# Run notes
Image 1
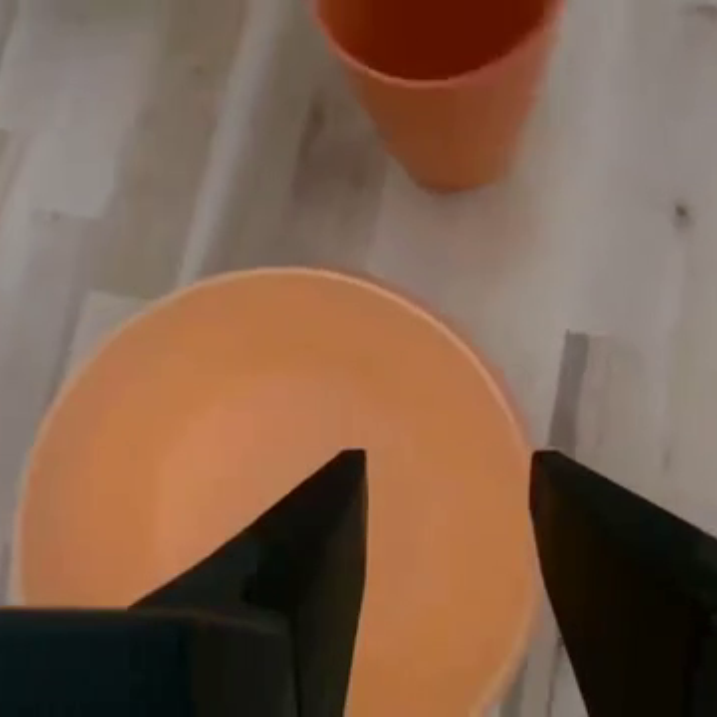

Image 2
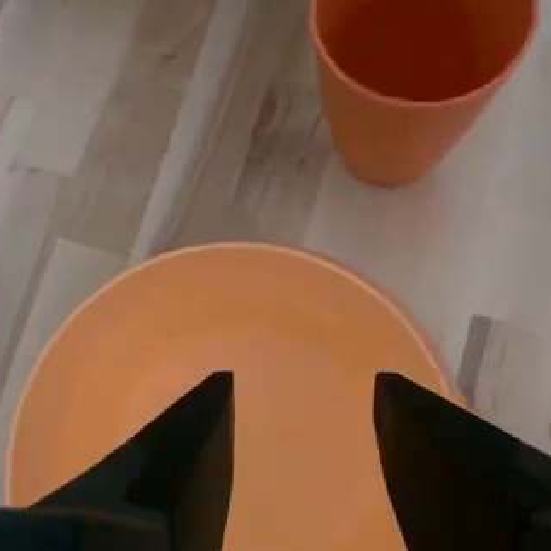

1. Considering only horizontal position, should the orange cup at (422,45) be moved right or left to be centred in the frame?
left
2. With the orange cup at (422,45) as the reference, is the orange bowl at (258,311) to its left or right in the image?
left
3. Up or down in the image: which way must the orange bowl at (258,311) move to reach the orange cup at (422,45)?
up
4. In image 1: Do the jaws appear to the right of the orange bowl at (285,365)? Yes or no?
Yes
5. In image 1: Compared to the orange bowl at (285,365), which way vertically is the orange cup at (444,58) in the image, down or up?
up
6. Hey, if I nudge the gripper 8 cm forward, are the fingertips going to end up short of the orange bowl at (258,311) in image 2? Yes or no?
Yes
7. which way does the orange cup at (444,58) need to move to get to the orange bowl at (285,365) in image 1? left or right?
left
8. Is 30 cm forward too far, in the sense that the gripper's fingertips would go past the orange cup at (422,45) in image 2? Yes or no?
Yes
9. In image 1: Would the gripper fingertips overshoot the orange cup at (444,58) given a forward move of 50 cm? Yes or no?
Yes
